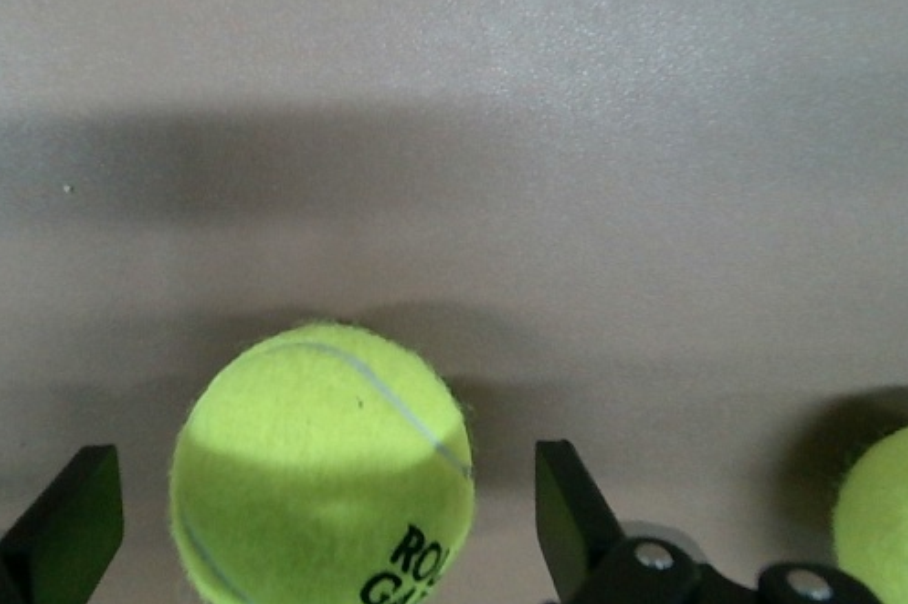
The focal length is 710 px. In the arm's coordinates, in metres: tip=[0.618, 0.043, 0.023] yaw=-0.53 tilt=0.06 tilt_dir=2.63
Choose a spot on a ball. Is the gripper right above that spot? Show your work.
Ball: pixel (322, 477)
Spot straight below the gripper: (328, 456)
Gap right in the picture ≈ 0.003 m
Gap up in the picture ≈ 0.011 m (as if seen from straight overhead; perspective puts the point's pixel below the landing spot)
Picture right, in the arm's axes = (cos(yaw), sin(yaw)) = (cos(-0.53), sin(-0.53)) = (0.863, -0.506)
Picture up, in the arm's axes = (-sin(yaw), cos(yaw)) = (0.506, 0.863)
Move = gap right * picture right + gap up * picture up = 0.003 * (0.863, -0.506) + 0.011 * (0.506, 0.863) = (0.008, 0.008) m
Target = tip + move = (0.618, 0.043) + (0.008, 0.008) = (0.626, 0.051) m
Distance to move = sqrt(0.008^2 + 0.008^2) = 0.011 m
Lined up (within 0.02 m)? 0.011 < 0.02, so yes
